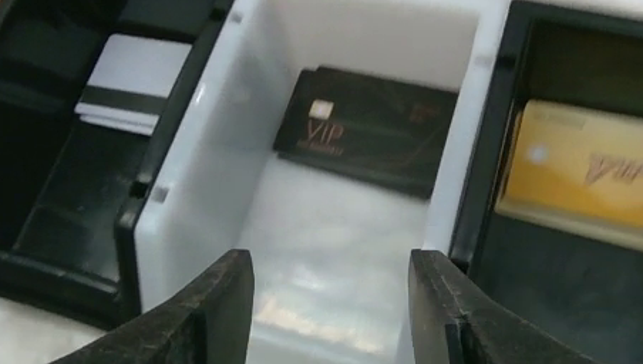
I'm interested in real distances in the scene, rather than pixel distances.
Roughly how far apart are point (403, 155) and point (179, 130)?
0.113 m

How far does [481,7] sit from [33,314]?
0.270m

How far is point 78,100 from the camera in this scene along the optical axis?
36.4 cm

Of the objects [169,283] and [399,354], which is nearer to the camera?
[399,354]

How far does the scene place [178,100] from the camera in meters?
0.270

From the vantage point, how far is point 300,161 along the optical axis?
12.83 inches

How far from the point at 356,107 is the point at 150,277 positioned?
0.137 meters

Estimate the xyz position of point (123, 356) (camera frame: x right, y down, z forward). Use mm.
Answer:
(-27, 24, 85)

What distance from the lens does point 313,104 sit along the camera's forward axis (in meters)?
0.333

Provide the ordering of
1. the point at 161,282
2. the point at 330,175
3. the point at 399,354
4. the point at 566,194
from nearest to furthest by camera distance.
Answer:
the point at 399,354 < the point at 161,282 < the point at 566,194 < the point at 330,175

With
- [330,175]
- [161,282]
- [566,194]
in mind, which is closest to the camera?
[161,282]

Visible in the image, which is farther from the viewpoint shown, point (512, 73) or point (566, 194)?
point (566, 194)

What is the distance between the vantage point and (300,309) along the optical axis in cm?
30.1

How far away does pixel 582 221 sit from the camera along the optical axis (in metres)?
0.285

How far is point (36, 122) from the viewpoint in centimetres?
34.0

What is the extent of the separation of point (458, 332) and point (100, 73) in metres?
0.323

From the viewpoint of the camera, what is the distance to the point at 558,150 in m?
0.296

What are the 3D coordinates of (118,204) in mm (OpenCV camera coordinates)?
(-109, 12, 342)

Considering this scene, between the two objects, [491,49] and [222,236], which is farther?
[222,236]

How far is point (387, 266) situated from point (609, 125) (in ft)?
0.426

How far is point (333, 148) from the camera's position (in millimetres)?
322

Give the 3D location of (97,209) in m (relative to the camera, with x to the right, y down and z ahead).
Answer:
(-0.121, 0.015, 0.343)
